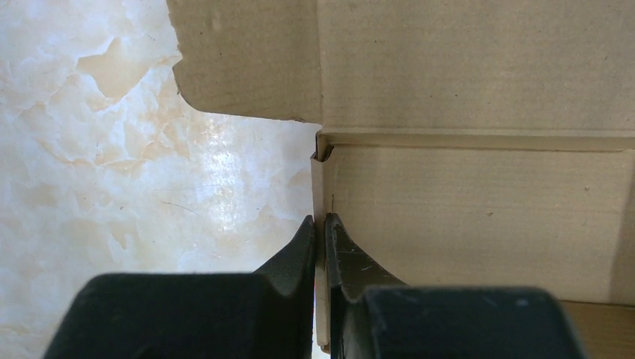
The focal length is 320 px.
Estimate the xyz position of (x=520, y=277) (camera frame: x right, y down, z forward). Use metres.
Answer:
(0.113, 0.056, 0.183)

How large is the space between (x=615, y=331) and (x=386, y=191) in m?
0.14

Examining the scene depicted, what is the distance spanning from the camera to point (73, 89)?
18.6 cm

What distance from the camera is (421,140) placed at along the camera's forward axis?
0.532ft

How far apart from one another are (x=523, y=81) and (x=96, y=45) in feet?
0.69

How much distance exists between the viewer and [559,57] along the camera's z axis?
0.11 meters

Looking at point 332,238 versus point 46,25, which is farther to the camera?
point 46,25

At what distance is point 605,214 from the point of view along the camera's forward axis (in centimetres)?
16.9

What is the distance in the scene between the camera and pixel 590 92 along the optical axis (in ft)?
0.39

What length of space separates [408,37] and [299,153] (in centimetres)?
8.9

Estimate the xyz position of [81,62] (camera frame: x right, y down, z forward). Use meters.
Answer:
(-0.137, -0.067, 0.182)

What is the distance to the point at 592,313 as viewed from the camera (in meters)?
0.18

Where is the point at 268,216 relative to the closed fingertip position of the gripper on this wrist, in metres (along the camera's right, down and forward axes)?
(-0.032, 0.003, 0.043)

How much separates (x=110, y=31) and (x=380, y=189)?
17.2 cm

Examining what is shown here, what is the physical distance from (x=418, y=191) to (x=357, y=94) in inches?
3.12

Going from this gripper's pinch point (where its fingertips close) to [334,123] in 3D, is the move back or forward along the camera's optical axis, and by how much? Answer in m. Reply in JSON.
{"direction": "back", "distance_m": 0.024}

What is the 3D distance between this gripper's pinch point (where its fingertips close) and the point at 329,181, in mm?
23

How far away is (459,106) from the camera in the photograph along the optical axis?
121 mm

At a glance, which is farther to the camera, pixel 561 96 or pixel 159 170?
pixel 159 170

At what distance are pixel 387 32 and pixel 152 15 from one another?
135 mm

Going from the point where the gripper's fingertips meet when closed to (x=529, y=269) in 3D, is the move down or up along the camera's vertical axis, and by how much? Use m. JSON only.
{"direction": "down", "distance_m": 0.032}

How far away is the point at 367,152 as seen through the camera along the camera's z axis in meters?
0.17

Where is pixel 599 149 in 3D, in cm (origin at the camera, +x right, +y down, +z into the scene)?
(13.9, -1.5, 16.0)

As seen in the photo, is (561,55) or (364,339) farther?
(561,55)

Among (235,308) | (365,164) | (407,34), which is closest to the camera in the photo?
(235,308)

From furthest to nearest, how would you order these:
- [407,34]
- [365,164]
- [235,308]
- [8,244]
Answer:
1. [8,244]
2. [365,164]
3. [407,34]
4. [235,308]

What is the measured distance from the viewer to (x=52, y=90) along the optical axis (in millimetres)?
188
